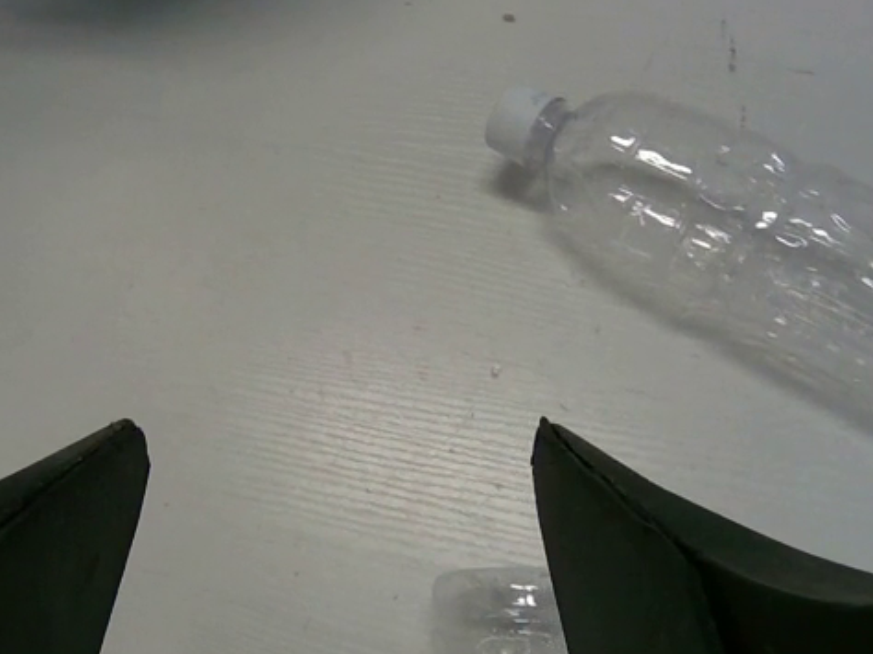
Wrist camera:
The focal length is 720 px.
Sideways bump of the bottle at x=756, y=247 with the gripper: leading edge is left or right, camera view?
Right
Scanning the image from left to right, would you reach the bottle at x=756, y=247 before or after the gripper?
After
